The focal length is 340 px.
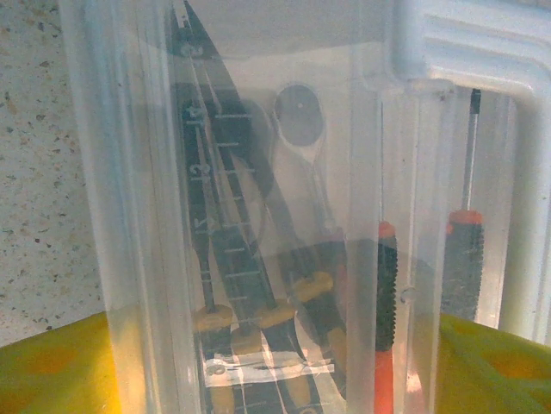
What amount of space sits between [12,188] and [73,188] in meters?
0.02

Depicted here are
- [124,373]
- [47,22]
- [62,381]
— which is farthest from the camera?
[47,22]

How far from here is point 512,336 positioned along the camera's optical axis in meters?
0.07

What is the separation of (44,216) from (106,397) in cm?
11.0

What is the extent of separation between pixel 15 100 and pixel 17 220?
5.2 cm

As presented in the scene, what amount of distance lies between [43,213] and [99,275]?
0.127ft

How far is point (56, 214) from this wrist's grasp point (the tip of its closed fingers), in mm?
123

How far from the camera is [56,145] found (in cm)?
14.9

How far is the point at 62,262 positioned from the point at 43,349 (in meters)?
0.10

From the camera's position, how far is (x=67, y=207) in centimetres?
15.5

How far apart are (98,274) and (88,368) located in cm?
11.1

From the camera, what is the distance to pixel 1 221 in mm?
145

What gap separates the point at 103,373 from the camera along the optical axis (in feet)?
0.24

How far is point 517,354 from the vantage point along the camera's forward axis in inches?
2.71

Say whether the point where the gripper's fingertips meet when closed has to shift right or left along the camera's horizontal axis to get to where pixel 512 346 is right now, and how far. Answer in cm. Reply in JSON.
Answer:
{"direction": "right", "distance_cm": 4.9}

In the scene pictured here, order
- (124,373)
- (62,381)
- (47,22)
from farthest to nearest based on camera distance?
(47,22) → (124,373) → (62,381)

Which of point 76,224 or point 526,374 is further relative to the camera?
point 76,224

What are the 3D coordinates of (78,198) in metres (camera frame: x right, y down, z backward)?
(-0.093, -0.004, -0.157)

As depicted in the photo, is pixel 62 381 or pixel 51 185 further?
pixel 51 185

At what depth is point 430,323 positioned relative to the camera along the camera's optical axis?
3.34 inches

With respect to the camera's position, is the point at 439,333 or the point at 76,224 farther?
the point at 76,224

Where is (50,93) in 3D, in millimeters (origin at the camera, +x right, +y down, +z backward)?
(-98, -49, -144)

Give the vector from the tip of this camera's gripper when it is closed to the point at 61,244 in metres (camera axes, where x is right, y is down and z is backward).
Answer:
(-0.102, -0.016, -0.064)

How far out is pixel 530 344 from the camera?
7.0cm

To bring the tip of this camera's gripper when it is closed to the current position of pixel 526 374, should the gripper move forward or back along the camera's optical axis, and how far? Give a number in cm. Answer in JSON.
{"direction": "back", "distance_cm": 2.6}

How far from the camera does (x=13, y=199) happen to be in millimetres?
146

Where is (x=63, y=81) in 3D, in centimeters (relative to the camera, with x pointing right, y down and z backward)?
(-9.3, -5.5, -14.5)
